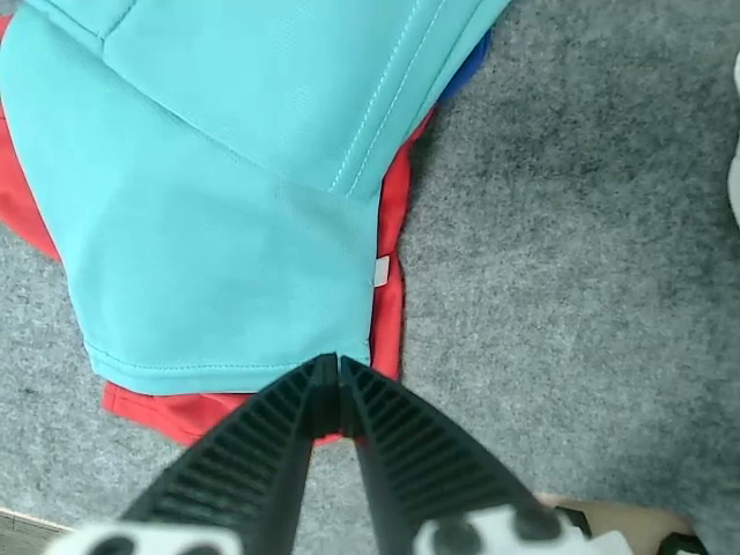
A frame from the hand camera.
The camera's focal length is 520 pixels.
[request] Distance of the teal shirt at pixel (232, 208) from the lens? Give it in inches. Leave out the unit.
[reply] 7.3
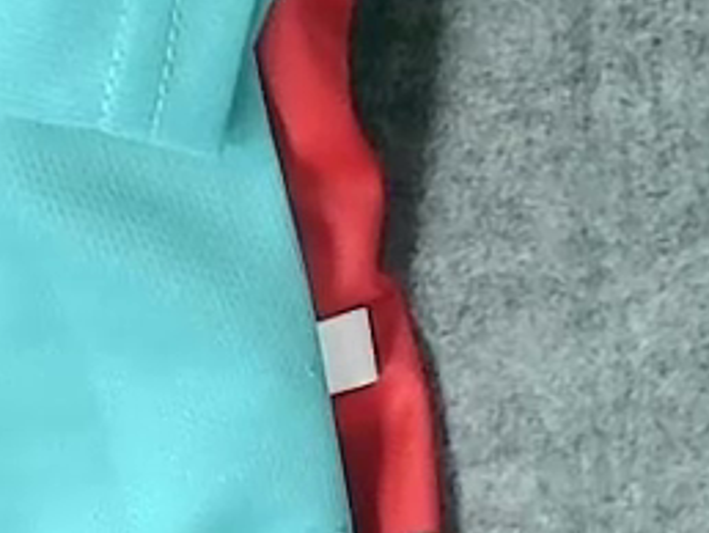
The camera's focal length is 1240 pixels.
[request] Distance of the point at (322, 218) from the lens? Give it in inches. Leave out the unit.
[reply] 8.2
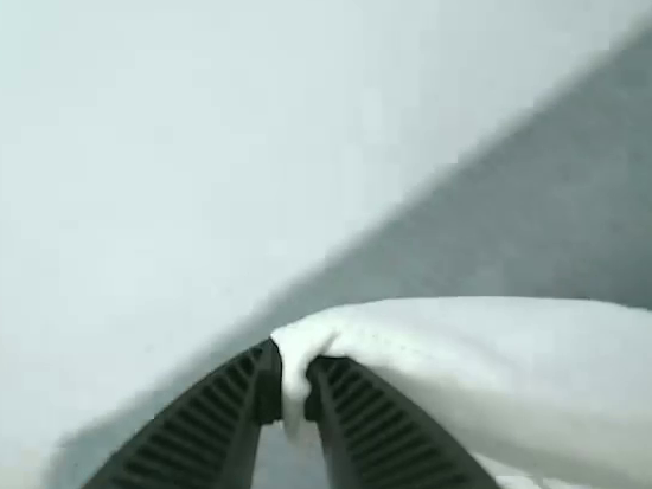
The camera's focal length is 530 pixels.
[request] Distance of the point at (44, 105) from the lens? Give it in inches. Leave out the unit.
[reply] 16.4
